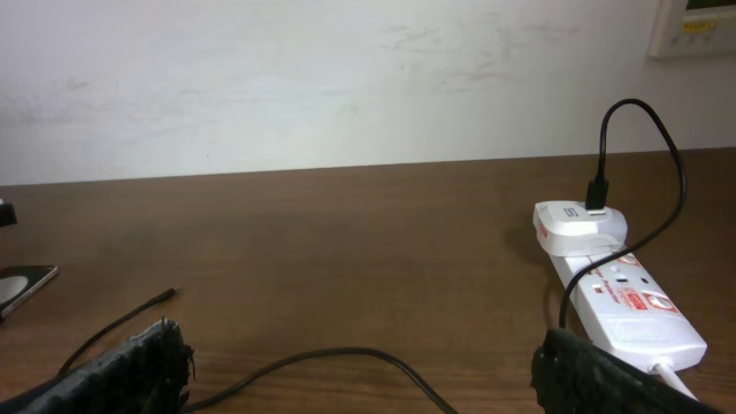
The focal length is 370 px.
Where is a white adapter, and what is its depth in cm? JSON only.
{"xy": [579, 231], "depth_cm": 32.8}
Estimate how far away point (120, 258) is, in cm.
45.9
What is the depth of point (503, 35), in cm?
52.3
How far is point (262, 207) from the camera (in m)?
0.539
